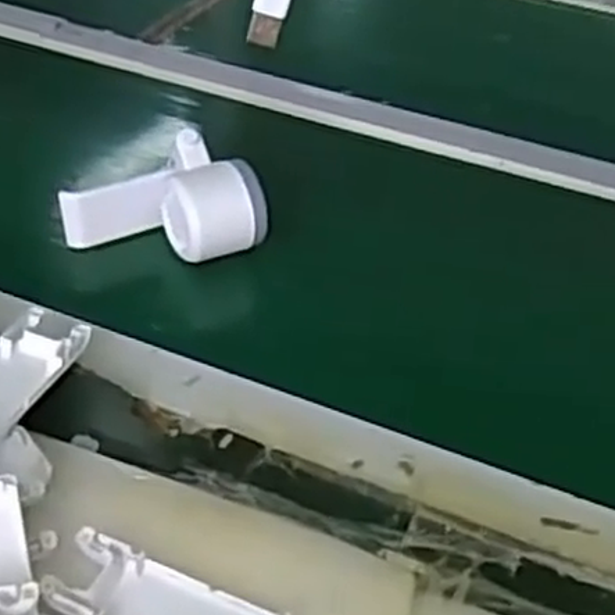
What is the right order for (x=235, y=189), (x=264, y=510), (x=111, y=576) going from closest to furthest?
(x=111, y=576)
(x=264, y=510)
(x=235, y=189)

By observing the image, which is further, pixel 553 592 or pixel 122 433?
pixel 122 433

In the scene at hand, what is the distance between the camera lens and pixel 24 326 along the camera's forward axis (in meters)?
0.541

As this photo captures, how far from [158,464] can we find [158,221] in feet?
0.657

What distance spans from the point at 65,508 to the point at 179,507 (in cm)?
5.3

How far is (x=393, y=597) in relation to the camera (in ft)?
1.460

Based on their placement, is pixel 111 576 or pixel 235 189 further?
pixel 235 189

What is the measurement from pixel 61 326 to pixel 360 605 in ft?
0.757

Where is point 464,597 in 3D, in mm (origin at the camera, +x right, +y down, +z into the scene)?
(73, 134, 454)

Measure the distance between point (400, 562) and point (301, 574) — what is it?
49mm

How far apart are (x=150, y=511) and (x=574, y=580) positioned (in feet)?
0.670

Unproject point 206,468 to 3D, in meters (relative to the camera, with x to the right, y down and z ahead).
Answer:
(-0.052, 0.083, 0.509)

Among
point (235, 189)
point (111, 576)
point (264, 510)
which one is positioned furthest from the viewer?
point (235, 189)

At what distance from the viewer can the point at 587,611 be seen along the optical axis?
456 millimetres

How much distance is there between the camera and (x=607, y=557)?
47.4 cm

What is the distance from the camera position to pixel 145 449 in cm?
51.7

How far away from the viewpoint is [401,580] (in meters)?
0.454

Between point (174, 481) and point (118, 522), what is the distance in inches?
1.59

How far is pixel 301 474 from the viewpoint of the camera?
514 mm

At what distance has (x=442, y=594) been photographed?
45.3 cm

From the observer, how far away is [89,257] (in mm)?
668

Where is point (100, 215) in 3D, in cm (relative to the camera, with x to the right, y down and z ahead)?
(-13.5, -6.0, 65.0)

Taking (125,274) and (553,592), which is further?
(125,274)
